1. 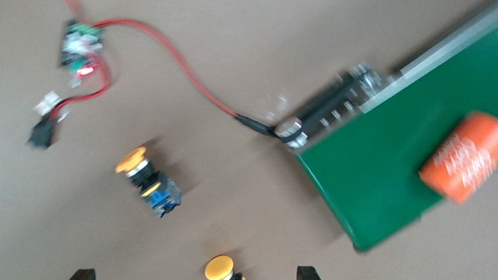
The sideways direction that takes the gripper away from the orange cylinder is left.
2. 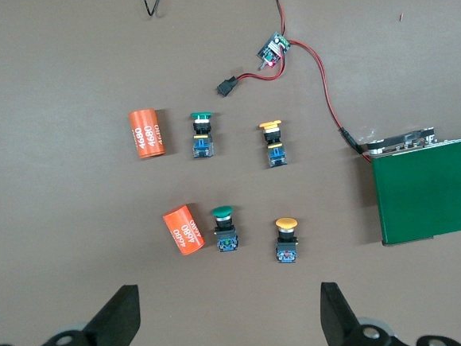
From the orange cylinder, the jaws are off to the right as seen in the photo.
